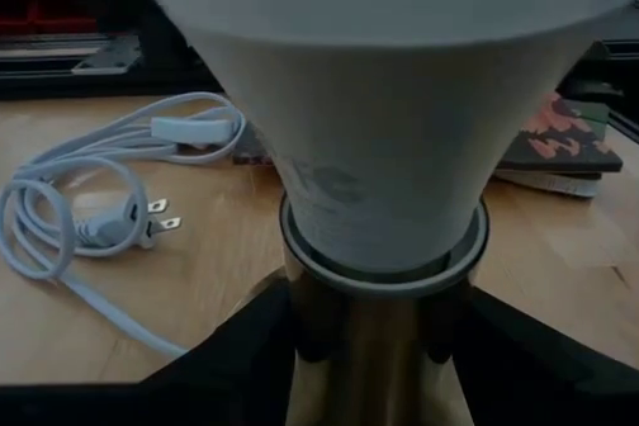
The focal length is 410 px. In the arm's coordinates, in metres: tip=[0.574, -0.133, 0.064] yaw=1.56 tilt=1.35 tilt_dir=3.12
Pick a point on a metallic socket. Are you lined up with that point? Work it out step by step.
Metallic socket: pixel (383, 331)
Spot straight below the gripper: (363, 406)
Error right in the image ≈ -0.001 m
Error up in the image ≈ -0.028 m, ignoring height (the point only appears above the landing spot because of the viewpoint)
Image right, in the arm's axes = (cos(yaw), sin(yaw)) = (cos(1.56), sin(1.56)) = (0.011, 1.000)
Image up, in the arm's axes = (-sin(yaw), cos(yaw)) = (-1.000, 0.011)
Move = error right × image right + error up × image up = -0.001 × (0.011, 1.000) + (-0.028) × (-1.000, 0.011) = (0.028, -0.001) m
Goal = tip + move = (0.574, -0.133) + (0.028, -0.001) = (0.602, -0.134) m
Distance to move = √(0.028² + (-0.001)²) = 0.028 m
Lined up (within 0.02 m)? 0.028 ≥ 0.02, so no
